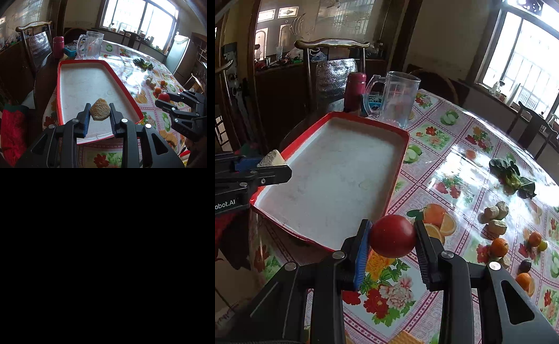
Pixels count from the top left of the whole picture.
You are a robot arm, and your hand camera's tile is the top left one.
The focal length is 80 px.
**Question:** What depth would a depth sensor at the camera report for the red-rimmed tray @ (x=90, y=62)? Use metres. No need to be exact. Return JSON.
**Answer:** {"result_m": 0.35}

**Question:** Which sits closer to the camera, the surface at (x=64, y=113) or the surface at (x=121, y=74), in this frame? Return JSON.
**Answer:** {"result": "surface at (x=64, y=113)"}

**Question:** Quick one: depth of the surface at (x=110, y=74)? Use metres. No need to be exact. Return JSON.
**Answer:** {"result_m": 0.32}

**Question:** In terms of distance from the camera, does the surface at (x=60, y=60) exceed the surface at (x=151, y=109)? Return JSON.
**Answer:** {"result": true}

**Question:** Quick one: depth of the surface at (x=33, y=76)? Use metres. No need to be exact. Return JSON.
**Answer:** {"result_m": 0.50}

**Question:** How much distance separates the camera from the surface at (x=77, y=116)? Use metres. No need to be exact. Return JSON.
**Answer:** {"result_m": 0.09}

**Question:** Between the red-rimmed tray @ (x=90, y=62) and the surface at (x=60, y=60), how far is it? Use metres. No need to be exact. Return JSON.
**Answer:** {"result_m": 0.20}

